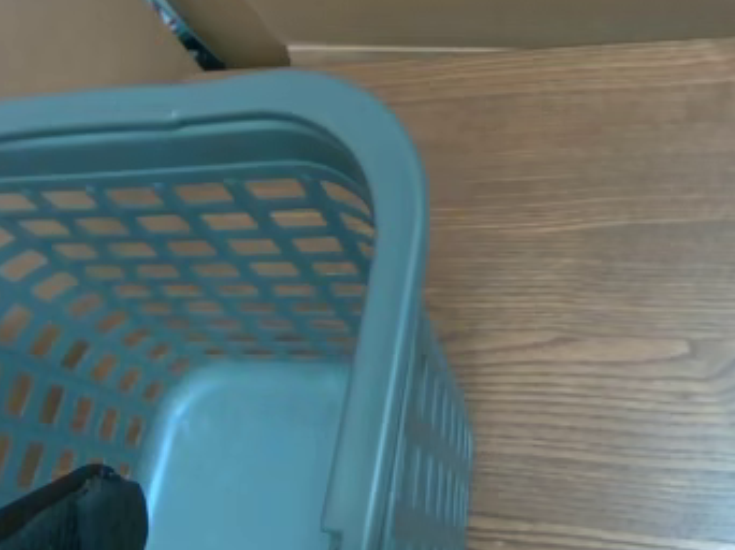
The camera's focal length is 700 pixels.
Please say whether the grey basket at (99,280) lies to the right of the robot's hand. Answer yes or no. No
How far forward along the gripper's axis does the grey basket sit relative to the gripper's fingertips in metres? No need to be exact. Tell me briefly. Roughly 0.27 metres.
